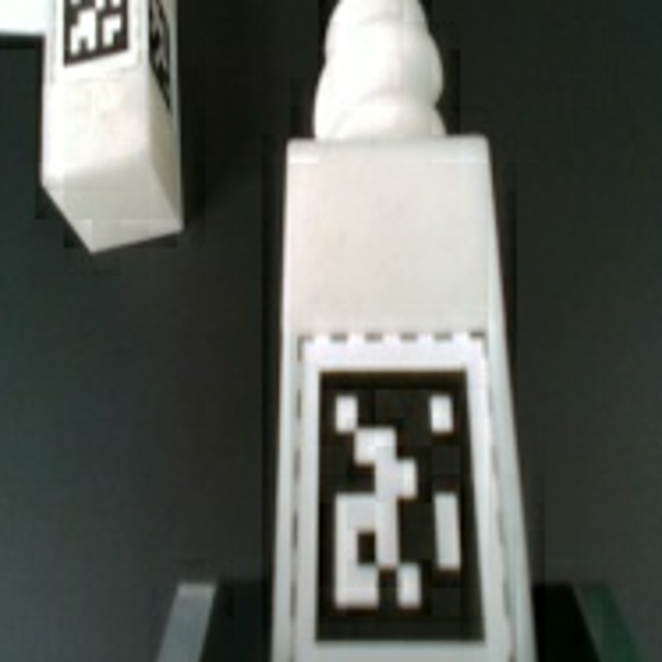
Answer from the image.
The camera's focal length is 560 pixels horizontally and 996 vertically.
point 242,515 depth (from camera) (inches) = 7
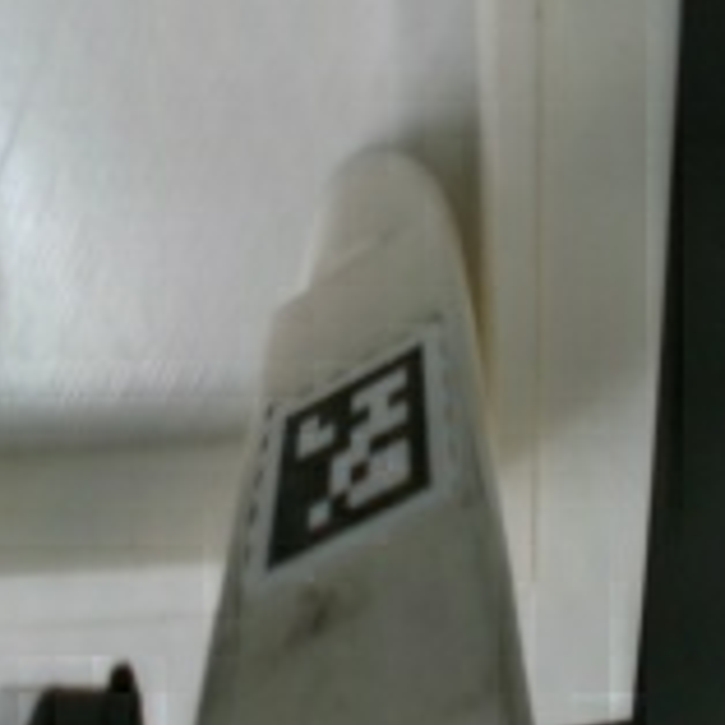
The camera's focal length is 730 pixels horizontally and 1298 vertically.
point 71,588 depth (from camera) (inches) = 6
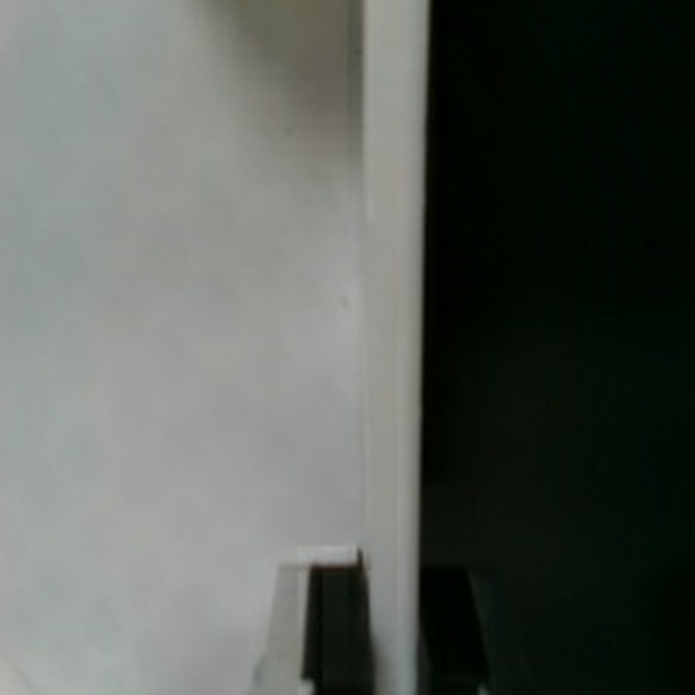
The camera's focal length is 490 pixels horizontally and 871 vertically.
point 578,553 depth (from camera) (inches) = 4
